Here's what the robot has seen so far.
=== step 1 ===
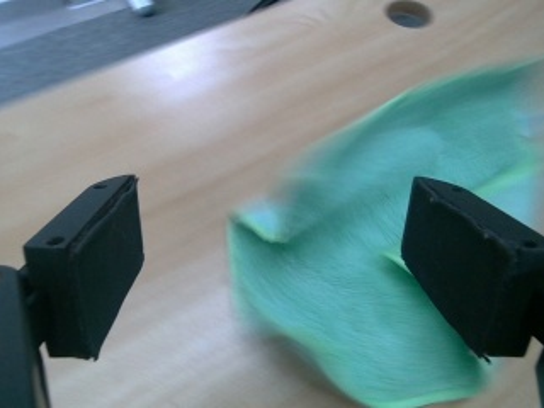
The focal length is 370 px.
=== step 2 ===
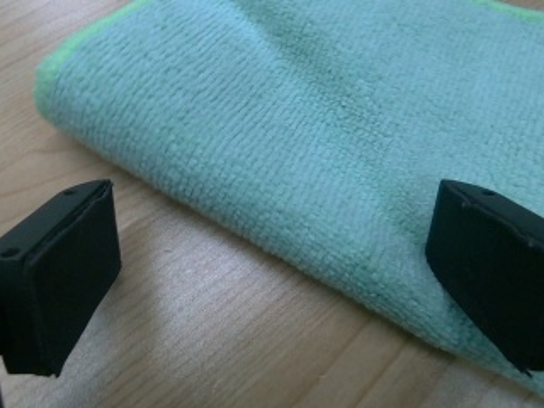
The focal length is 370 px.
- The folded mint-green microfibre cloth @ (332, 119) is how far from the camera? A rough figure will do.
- 11 cm
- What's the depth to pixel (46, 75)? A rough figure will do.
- 10 cm
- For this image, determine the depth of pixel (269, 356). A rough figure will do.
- 9 cm
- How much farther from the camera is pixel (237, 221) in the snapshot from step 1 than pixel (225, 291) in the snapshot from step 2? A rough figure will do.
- 16 cm
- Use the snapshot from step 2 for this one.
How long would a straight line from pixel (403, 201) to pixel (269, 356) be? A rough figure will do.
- 5 cm
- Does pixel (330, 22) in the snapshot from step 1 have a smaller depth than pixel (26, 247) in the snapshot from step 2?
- no
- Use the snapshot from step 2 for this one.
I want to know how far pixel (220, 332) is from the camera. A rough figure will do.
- 10 cm
